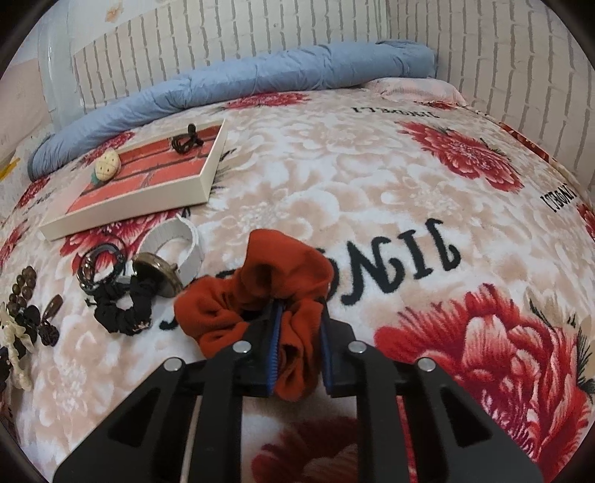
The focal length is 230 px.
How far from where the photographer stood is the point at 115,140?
0.548 m

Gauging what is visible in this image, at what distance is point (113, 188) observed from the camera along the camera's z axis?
28.8 centimetres

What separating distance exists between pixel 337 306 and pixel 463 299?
0.095 metres

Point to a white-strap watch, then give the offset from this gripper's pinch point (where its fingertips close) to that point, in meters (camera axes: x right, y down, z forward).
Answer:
[174,252], offset (-0.115, -0.028, 0.062)

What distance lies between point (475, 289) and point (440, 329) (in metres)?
0.052

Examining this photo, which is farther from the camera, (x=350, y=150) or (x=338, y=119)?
(x=338, y=119)

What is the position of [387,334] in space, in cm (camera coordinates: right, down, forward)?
(5.4, 5.5, 12.3)

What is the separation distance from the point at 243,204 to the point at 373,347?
0.643 feet

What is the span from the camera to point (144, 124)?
639 millimetres

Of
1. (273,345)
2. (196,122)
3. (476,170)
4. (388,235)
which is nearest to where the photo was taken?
(273,345)

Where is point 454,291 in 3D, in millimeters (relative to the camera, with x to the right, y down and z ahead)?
(116, 35, 139)

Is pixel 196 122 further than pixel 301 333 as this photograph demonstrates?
Yes

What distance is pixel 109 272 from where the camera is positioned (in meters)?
0.174

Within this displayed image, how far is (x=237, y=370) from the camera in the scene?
6.6 centimetres

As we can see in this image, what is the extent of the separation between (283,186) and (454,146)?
1.201 feet

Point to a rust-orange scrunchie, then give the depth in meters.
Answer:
(260,282), 0.105 meters

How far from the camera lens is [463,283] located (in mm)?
142

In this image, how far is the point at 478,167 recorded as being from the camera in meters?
0.288

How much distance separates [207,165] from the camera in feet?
0.792
